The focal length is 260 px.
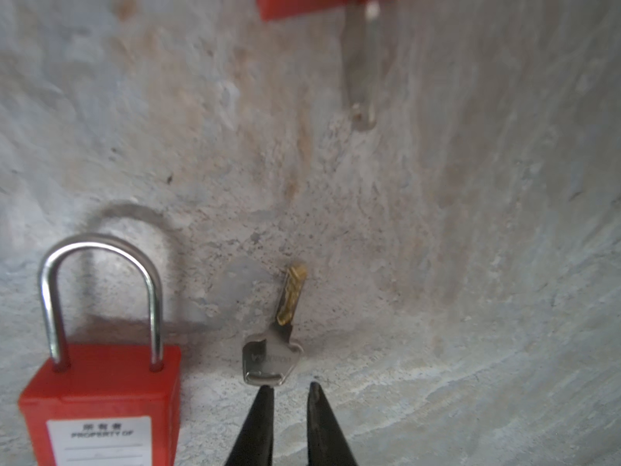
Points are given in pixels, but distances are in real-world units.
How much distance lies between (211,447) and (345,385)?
67 millimetres

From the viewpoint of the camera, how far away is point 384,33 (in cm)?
7.6

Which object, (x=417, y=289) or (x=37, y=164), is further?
(x=417, y=289)

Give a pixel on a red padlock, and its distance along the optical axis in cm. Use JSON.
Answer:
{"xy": [98, 403], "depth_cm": 6.6}

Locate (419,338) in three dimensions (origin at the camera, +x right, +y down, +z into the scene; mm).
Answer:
(48, 45, 121)

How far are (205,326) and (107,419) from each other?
36mm

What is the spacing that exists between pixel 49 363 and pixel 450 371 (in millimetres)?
164

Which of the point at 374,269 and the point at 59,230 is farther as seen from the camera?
the point at 374,269

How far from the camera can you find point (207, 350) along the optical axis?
93mm

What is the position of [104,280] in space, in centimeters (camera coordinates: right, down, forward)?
(-6.4, 1.4, 7.5)

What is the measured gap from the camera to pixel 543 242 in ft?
0.392

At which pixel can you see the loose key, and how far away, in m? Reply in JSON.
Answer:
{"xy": [273, 359], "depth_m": 0.101}

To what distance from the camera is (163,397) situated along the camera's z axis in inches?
2.83

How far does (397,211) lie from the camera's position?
0.312 feet

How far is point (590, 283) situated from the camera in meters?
0.137

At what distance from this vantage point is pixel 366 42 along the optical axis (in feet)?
0.246

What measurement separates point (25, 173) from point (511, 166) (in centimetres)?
14.9

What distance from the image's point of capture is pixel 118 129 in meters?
0.064

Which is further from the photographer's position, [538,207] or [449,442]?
[449,442]
